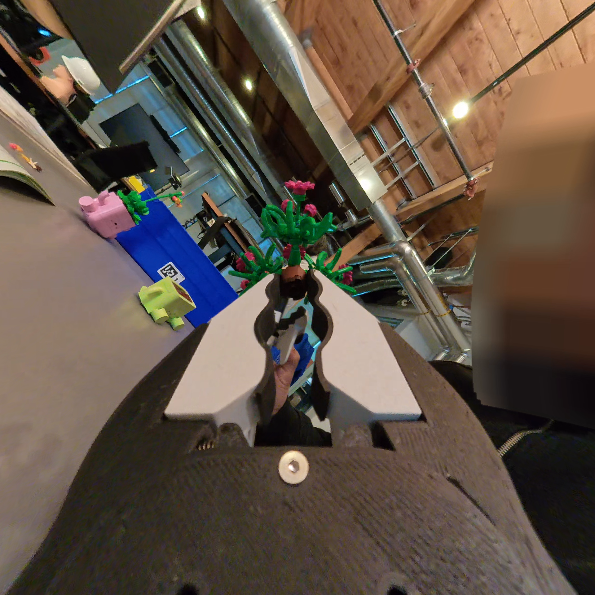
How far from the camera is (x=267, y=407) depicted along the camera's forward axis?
0.074 metres

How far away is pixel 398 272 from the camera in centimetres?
294.2

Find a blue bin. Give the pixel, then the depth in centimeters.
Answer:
(180, 254), 46.1 centimeters

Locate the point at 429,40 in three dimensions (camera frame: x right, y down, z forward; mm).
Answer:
(1030, -2013, 1955)

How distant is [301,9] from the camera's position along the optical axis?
2642 mm

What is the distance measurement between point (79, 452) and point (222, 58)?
5853 millimetres

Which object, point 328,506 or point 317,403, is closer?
point 328,506

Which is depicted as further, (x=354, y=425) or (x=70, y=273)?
(x=70, y=273)

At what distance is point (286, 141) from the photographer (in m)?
4.292

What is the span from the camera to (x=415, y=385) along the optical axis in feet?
0.233

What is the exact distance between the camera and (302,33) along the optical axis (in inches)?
114.03

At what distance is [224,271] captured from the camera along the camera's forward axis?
4594mm

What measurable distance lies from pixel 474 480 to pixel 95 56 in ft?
1.810

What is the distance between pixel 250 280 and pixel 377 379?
115 mm

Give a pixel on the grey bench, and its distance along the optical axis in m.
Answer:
(48, 289), 0.166 m

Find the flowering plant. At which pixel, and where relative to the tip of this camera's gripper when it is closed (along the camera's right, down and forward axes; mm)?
(294, 231), offset (-2, -23, -12)

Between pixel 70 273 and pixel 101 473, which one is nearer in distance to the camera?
pixel 101 473

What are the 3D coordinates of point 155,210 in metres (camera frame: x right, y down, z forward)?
(-0.252, -0.155, 0.443)

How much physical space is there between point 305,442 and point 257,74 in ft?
16.254

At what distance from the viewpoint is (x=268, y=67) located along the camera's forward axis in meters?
2.700
